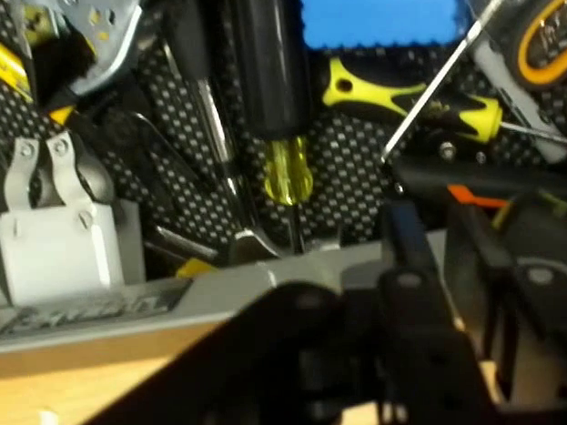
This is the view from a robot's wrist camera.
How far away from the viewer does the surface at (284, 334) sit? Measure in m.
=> The depth is 0.114 m.
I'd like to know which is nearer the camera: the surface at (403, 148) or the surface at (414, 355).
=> The surface at (414, 355) is nearer.
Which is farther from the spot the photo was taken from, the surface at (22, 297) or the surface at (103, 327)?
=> The surface at (22, 297) sits farther back.
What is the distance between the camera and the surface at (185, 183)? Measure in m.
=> Roughly 0.351 m from the viewpoint.
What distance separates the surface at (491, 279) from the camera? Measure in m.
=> Roughly 0.134 m.
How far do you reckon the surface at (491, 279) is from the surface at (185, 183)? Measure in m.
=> Looks like 0.237 m.
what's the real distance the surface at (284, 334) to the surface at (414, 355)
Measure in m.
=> It comes to 0.025 m.
